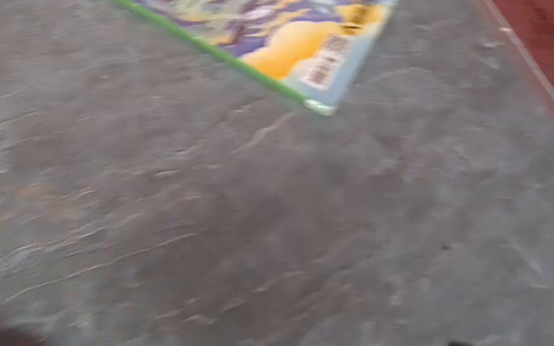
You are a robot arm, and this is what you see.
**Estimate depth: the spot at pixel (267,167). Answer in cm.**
29.2

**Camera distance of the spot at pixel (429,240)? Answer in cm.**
28.7

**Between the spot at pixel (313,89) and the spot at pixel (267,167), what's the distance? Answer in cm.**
6.2

